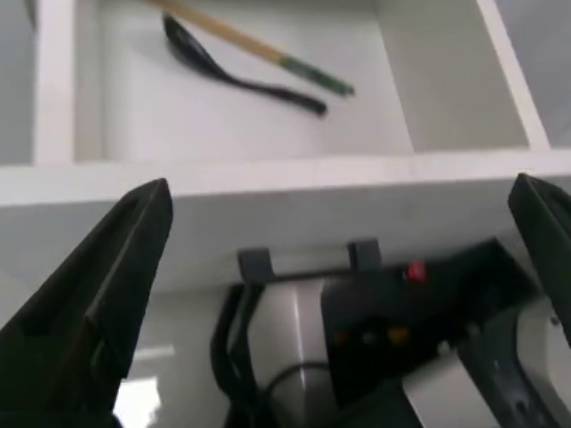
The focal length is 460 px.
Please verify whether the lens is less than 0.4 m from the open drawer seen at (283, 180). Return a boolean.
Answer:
true
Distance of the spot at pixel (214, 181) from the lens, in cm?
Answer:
approx. 22.3 cm
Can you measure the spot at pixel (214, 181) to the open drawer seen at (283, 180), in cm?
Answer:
approx. 3.5 cm
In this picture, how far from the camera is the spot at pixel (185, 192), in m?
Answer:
approx. 0.218 m
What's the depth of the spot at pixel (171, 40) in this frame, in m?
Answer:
approx. 0.435 m
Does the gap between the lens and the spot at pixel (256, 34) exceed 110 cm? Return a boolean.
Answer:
false
